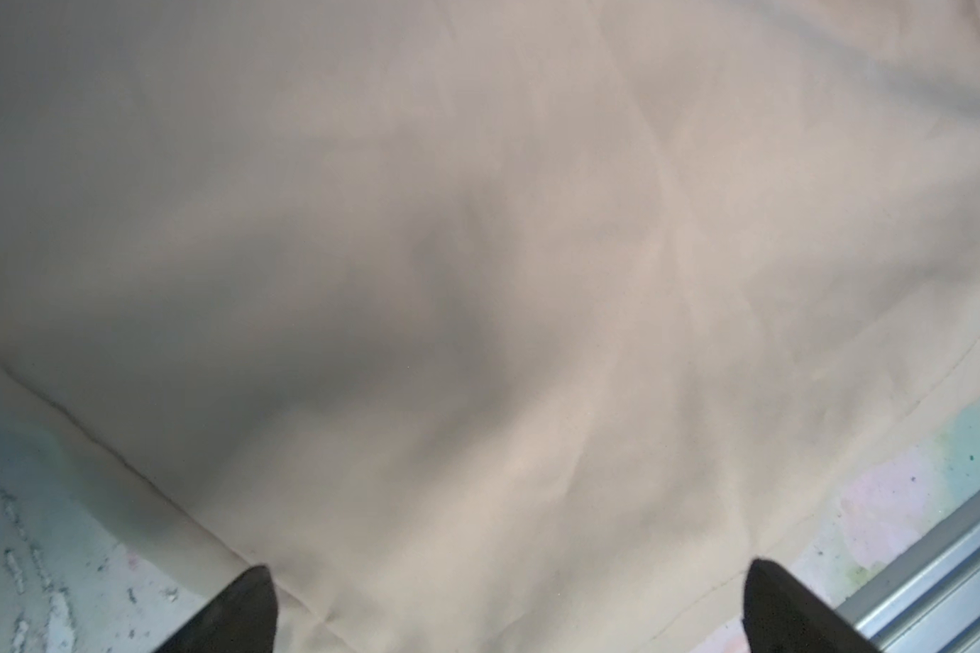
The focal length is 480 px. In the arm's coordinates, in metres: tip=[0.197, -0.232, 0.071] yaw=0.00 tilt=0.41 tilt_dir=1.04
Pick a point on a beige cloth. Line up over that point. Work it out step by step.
Beige cloth: at (509, 176)
Going straight down, the gripper lands at: (463, 455)
Offset right in the picture ≈ 0.013 m
Offset up in the picture ≈ 0.081 m
Picture right, in the arm's axes = (cos(yaw), sin(yaw)) = (cos(0.00), sin(0.00)) = (1.000, 0.000)
Picture up, in the arm's axes = (-sin(yaw), cos(yaw)) = (0.000, 1.000)
Move = offset right × picture right + offset up × picture up = 0.013 × (1.000, 0.000) + 0.081 × (0.000, 1.000) = (0.013, 0.081) m
Target = tip + move = (0.197, -0.232) + (0.013, 0.081) = (0.210, -0.151) m
Length of the move = √(0.013² + 0.081²) = 0.082 m
Lined up to begin with (within 0.02 m)? 0.082 ≥ 0.02, so no
